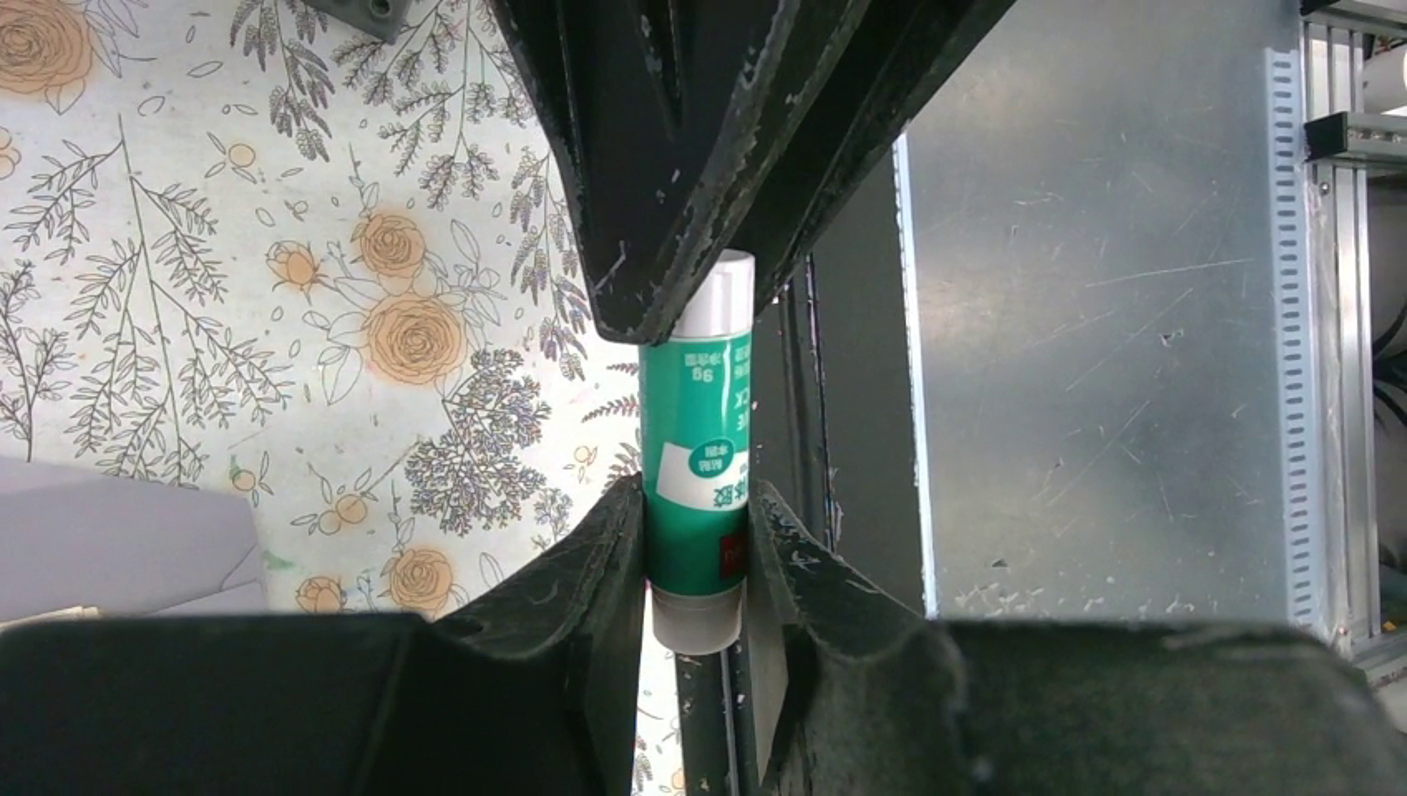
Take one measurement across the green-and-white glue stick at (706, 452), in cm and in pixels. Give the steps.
Physical size ≈ 1.8 cm
Endpoints: (642, 451), (748, 453)
Size in pixels = √((748 - 642)² + (453 - 451)²) = 106 px
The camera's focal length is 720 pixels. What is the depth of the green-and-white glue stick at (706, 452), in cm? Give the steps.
Distance from the camera = focal length · physical size / size in pixels = 720 · 1.8 / 106 = 12.2 cm
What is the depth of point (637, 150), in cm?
9.7
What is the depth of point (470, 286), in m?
0.321
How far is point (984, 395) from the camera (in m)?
0.430
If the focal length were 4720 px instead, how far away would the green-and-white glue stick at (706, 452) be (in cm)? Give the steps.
Distance from the camera = focal length · physical size / size in pixels = 4720 · 1.8 / 106 = 80.2 cm
